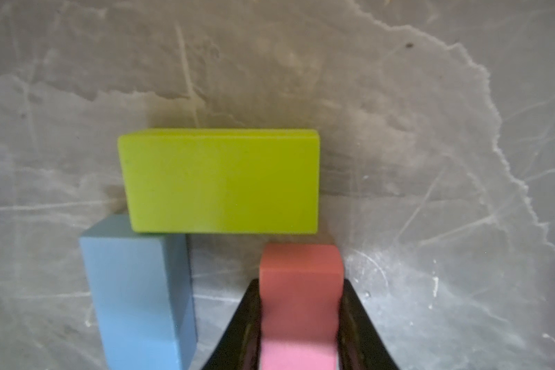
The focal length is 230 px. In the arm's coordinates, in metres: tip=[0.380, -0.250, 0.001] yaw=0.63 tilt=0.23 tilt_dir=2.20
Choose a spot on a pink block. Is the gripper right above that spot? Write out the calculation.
Pink block: pixel (299, 350)
Spot straight below the gripper: (295, 292)
Offset right in the picture ~ 0.000 m
Offset up in the picture ~ -0.010 m
Picture right, in the arm's axes = (cos(yaw), sin(yaw)) = (cos(0.63), sin(0.63)) = (0.808, 0.589)
Picture up, in the arm's axes = (-sin(yaw), cos(yaw)) = (-0.589, 0.808)
Move = offset right * picture right + offset up * picture up = 0.000 * (0.808, 0.589) + (-0.010) * (-0.589, 0.808) = (0.006, -0.008) m
Target = tip + move = (0.380, -0.250) + (0.006, -0.008) = (0.386, -0.258) m
Distance to move = sqrt(0.006**2 + (-0.008)**2) = 0.010 m
Lined up (within 0.02 m)? 0.010 < 0.02, so yes
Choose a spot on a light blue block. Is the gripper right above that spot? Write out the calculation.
Light blue block: pixel (136, 294)
Spot straight below the gripper: (295, 292)
Offset right in the picture ~ -0.057 m
Offset up in the picture ~ 0.009 m
Picture right, in the arm's axes = (cos(yaw), sin(yaw)) = (cos(0.63), sin(0.63)) = (0.808, 0.589)
Picture up, in the arm's axes = (-sin(yaw), cos(yaw)) = (-0.589, 0.808)
Move = offset right * picture right + offset up * picture up = -0.057 * (0.808, 0.589) + 0.009 * (-0.589, 0.808) = (-0.051, -0.026) m
Target = tip + move = (0.380, -0.250) + (-0.051, -0.026) = (0.329, -0.276) m
Distance to move = sqrt((-0.051)**2 + (-0.026)**2) = 0.057 m
Lined up (within 0.02 m)? 0.057 >= 0.02, so no
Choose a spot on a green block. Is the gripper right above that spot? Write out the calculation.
Green block: pixel (220, 180)
Spot straight below the gripper: (295, 292)
Offset right in the picture ~ -0.023 m
Offset up in the picture ~ 0.049 m
Picture right, in the arm's axes = (cos(yaw), sin(yaw)) = (cos(0.63), sin(0.63)) = (0.808, 0.589)
Picture up, in the arm's axes = (-sin(yaw), cos(yaw)) = (-0.589, 0.808)
Move = offset right * picture right + offset up * picture up = -0.023 * (0.808, 0.589) + 0.049 * (-0.589, 0.808) = (-0.047, 0.026) m
Target = tip + move = (0.380, -0.250) + (-0.047, 0.026) = (0.333, -0.224) m
Distance to move = sqrt((-0.047)**2 + 0.026**2) = 0.054 m
Lined up (within 0.02 m)? 0.054 >= 0.02, so no
